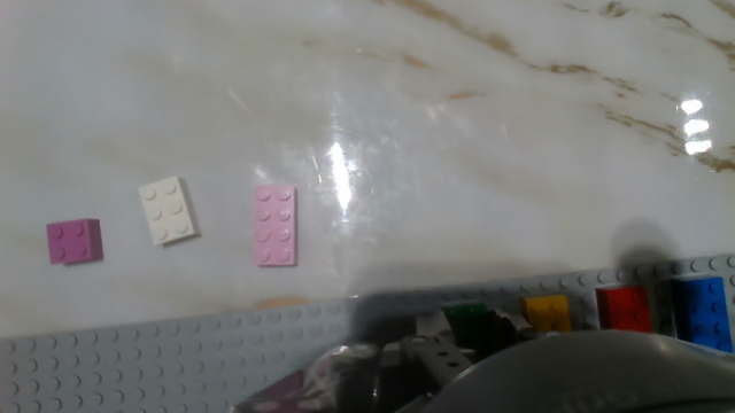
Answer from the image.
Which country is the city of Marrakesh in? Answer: Marrakesh is in Morocco.
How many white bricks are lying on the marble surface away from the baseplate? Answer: There is one white brick lying on the marble surface.
How much distance separates the camera from the marble desk seen at (482, 149)? Answer: It's about 22.1 centimeters away.
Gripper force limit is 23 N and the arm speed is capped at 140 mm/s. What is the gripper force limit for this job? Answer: 23 N
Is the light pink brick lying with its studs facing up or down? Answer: The light pink brick is lying with its studs facing up.
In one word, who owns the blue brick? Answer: Unknown
